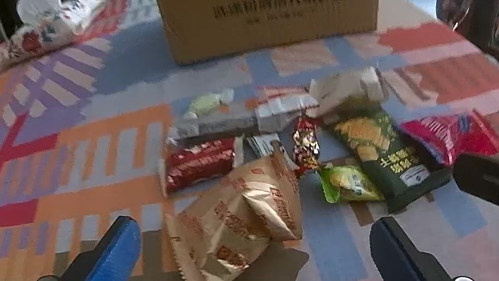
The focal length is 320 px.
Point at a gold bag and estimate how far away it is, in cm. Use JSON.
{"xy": [236, 225], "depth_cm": 15.1}
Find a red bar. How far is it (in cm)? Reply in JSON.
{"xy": [199, 165], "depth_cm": 20.8}
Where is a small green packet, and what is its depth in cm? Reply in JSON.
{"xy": [347, 182], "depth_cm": 18.1}
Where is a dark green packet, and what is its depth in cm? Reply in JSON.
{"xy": [382, 150], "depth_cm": 19.8}
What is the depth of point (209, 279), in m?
0.148
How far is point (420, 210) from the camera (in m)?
0.174
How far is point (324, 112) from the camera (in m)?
0.235
